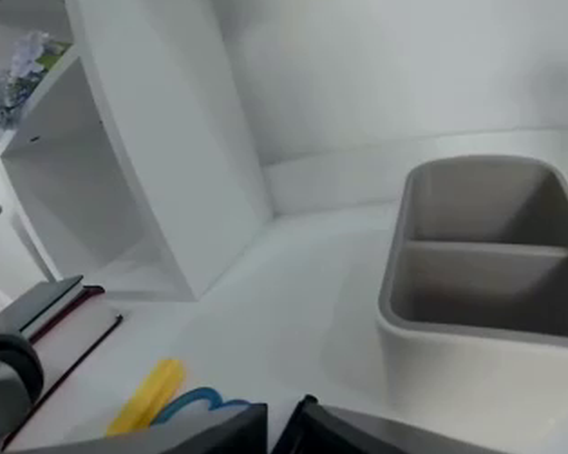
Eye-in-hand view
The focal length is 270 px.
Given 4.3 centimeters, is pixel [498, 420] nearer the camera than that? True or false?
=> False
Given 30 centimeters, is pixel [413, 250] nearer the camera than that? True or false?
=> True
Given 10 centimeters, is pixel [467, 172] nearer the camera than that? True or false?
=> False
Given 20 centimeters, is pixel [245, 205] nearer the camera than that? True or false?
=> False
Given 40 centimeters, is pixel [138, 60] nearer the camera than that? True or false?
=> True
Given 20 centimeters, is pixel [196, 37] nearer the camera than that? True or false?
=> False
